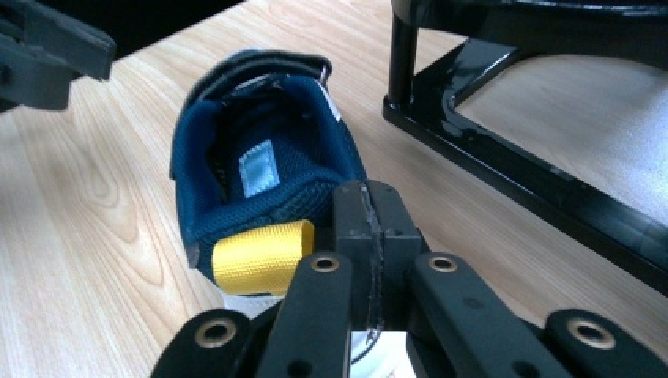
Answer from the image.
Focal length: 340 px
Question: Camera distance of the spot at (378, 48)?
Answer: The camera is 310 mm from the spot at (378, 48).

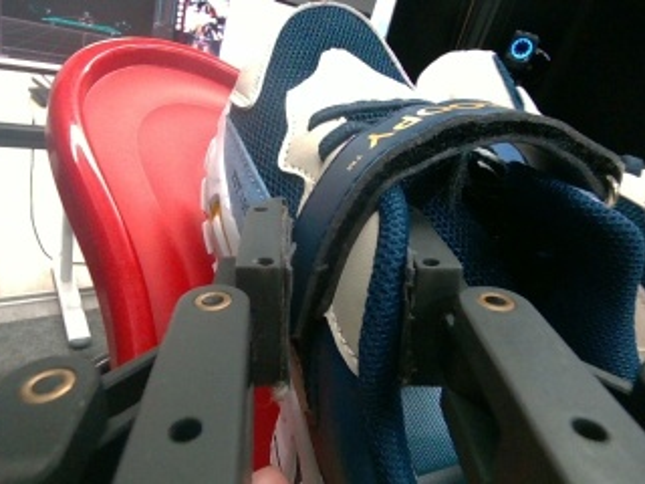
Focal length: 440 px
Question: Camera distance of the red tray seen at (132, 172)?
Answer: The camera is 180 mm from the red tray seen at (132, 172).

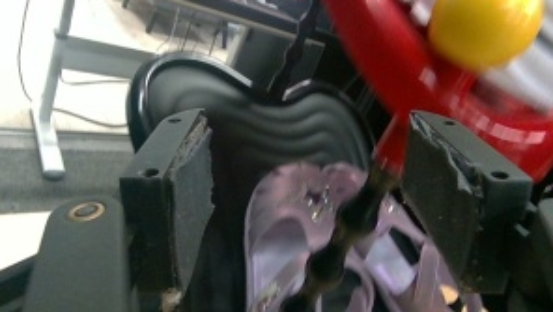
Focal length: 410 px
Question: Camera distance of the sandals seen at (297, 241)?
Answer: The camera is 281 mm from the sandals seen at (297, 241).

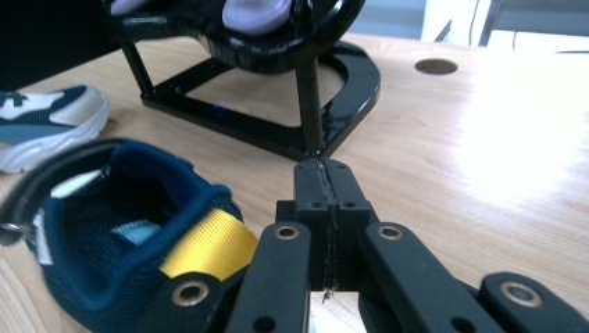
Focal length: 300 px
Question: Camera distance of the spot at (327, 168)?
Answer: The camera is 104 mm from the spot at (327, 168).

